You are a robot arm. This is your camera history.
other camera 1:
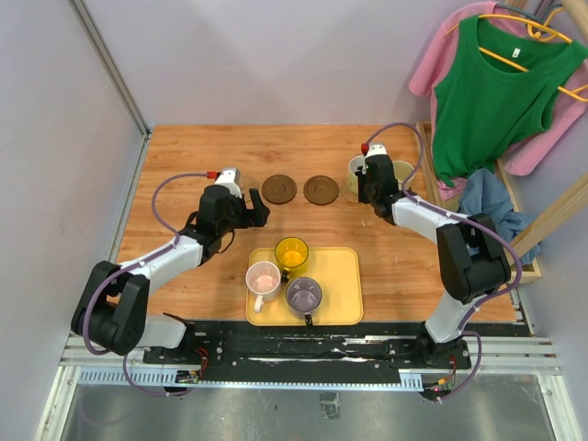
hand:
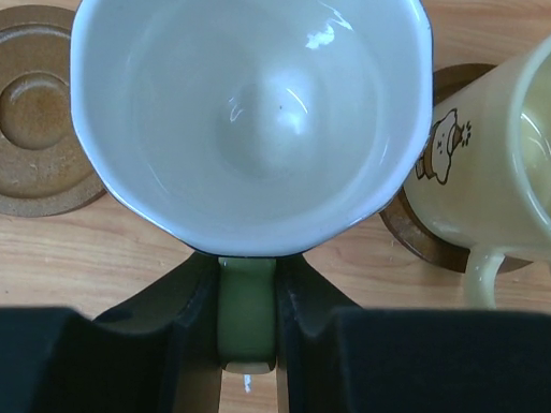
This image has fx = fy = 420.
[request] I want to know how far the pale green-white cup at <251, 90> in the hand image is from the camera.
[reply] Maybe 0.122 m.
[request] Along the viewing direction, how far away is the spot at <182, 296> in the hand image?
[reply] It's 0.086 m away.
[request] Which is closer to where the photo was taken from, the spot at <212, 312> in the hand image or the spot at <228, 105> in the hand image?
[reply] The spot at <212, 312> in the hand image, by the look of it.
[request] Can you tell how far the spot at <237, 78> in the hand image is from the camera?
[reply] Somewhere near 0.121 m.
